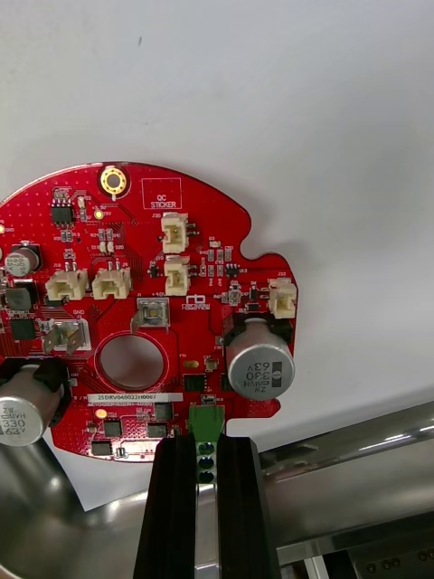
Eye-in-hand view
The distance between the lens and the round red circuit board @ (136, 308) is 9.6cm.
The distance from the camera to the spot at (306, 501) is 12.7cm.
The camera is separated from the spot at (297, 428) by 13.9cm.
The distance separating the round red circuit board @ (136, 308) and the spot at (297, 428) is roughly 8.5cm.
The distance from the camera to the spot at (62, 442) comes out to 11.3cm.
